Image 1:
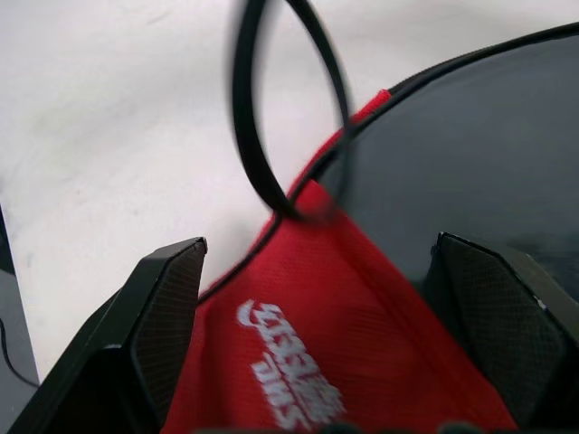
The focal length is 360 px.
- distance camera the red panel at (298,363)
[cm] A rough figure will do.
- 10 centimeters.
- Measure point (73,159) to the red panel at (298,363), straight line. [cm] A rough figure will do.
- 15 centimeters.
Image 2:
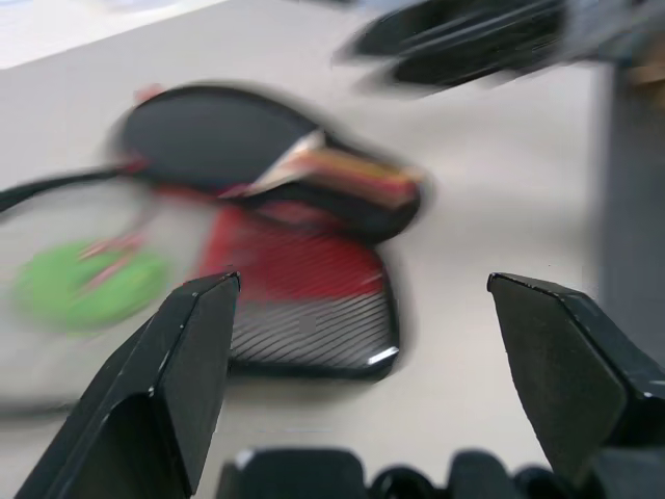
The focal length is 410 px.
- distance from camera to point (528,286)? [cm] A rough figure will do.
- 9 centimeters.
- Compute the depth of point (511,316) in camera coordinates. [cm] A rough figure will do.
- 10 centimeters.
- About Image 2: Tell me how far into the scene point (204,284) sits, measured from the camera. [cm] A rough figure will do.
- 9 centimeters.
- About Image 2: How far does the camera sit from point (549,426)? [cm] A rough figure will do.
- 8 centimeters.
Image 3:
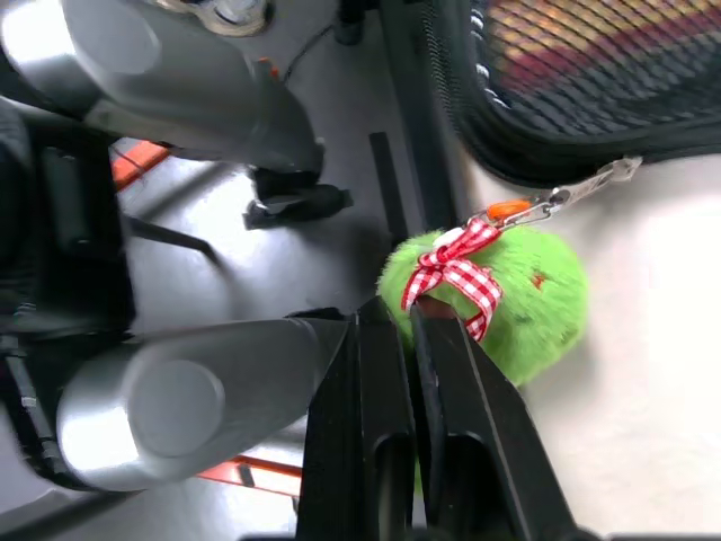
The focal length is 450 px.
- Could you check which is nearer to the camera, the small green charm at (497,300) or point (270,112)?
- The small green charm at (497,300).
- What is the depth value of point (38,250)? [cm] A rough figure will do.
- 23 centimeters.
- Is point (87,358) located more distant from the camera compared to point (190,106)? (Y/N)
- N.
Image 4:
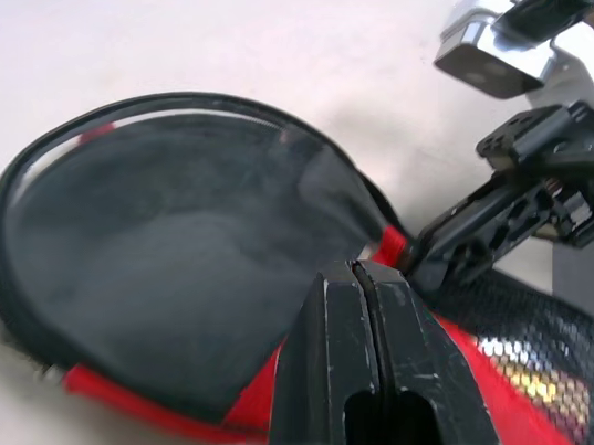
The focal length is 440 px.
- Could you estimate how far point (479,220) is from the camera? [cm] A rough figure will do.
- 17 centimeters.
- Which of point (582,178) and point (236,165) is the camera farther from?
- Point (236,165).
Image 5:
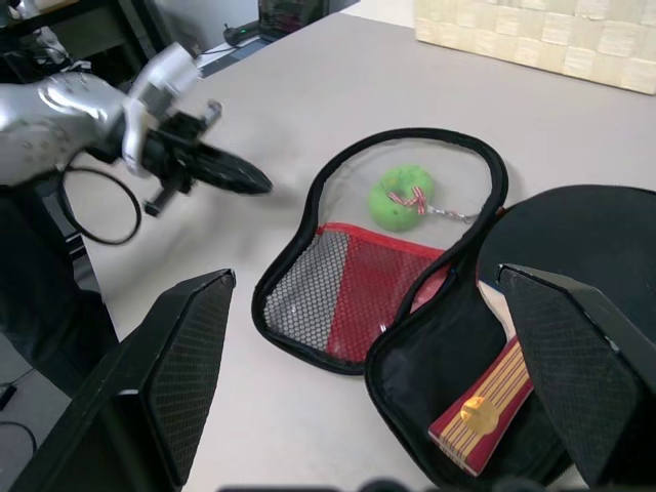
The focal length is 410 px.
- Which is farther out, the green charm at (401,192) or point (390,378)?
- The green charm at (401,192).
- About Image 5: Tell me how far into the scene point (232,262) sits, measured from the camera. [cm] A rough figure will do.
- 38 centimeters.
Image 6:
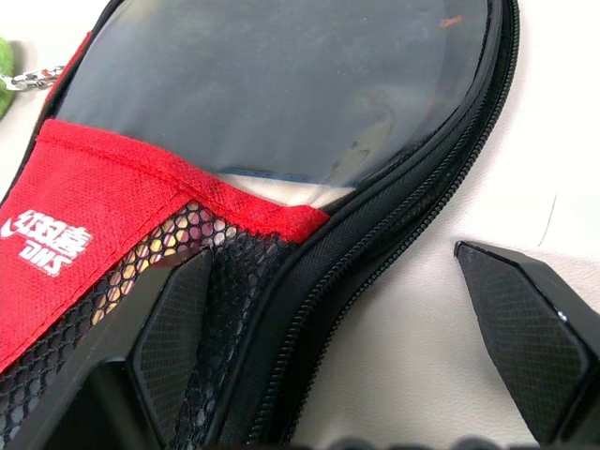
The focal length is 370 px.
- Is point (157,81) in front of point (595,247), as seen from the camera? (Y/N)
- N.
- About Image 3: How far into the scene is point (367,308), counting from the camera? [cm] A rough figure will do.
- 9 centimeters.
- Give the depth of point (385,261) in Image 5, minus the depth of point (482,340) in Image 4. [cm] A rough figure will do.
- 16 centimeters.
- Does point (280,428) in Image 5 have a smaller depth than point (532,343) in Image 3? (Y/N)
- N.
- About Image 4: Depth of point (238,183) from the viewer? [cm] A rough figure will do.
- 23 centimeters.
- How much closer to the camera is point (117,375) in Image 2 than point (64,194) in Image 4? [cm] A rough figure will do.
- 13 centimeters.
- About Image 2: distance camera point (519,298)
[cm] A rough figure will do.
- 9 centimeters.
